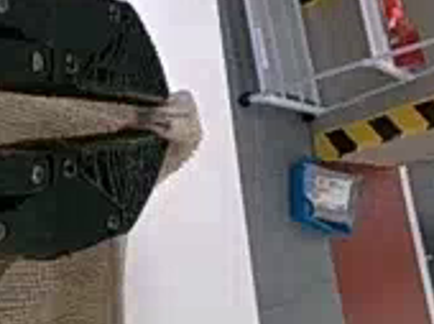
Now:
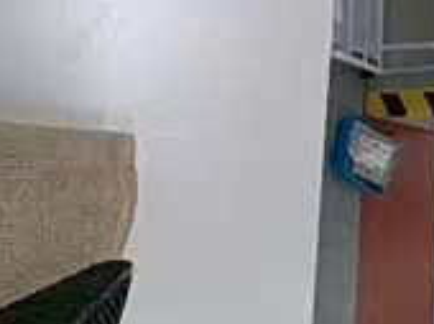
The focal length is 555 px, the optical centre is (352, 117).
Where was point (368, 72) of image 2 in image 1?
[309, 114]
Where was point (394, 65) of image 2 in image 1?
[331, 99]
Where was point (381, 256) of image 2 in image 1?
[367, 303]
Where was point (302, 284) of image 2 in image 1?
[226, 199]
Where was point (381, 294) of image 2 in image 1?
out of view
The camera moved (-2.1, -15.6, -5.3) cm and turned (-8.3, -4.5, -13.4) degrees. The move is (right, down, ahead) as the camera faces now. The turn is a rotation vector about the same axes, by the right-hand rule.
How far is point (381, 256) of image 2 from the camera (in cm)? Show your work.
Same point in image 1: (367, 303)
Lens distortion: small
With the camera's turn undone = (367, 303) rotated by (8.3, 4.5, 13.4) degrees = (376, 222)
Disparity in y = 222 - 256 = -34 px
Pixels from centre = 222 - 117 = 105 px
Depth = (focal length * move down - pixels from centre * move ahead) / disparity = (555 * (-15.6) - 105 * (-5.3)) / (-34) = (-8658 - (-556.5)) / (-34) = -8101.5 / (-34) = 238.3 cm
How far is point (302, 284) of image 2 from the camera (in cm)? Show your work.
Same point in image 1: (226, 199)
Lens distortion: small
With the camera's turn undone = (226, 199) rotated by (8.3, 4.5, 13.4) degrees = (266, 92)
Disparity in y = 92 - 284 = -192 px
Pixels from centre = 92 - 117 = -25 px
Depth = (focal length * move down - pixels from centre * move ahead) / disparity = (555 * (-15.6) - (-25) * (-5.3)) / (-192) = (-8658 - 132.5) / (-192) = -8790.5 / (-192) = 45.8 cm
